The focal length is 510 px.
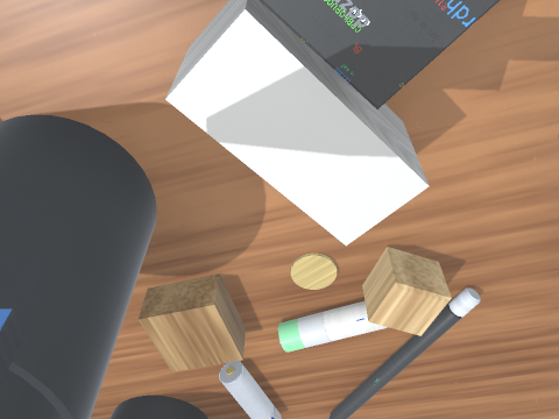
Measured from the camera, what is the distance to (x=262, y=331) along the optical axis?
0.853 feet

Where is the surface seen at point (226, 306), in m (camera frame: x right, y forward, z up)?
(-0.025, 0.237, -0.045)

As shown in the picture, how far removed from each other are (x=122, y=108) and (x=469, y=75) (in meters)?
0.124

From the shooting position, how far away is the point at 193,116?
143 mm

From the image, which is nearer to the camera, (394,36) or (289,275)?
(394,36)

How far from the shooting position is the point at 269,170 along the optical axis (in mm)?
153

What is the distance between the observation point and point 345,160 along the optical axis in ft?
0.493

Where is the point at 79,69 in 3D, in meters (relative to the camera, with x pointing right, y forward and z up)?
(-0.071, 0.180, 0.050)

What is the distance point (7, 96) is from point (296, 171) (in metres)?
0.115

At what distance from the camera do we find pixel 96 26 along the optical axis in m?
0.171

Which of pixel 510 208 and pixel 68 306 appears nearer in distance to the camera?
pixel 68 306

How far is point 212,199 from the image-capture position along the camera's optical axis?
0.212 meters

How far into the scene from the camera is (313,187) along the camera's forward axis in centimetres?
15.6

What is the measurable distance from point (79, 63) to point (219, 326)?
0.124 metres

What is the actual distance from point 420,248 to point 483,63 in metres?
0.083

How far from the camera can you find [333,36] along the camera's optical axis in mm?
125

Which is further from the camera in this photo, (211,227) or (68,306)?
(211,227)
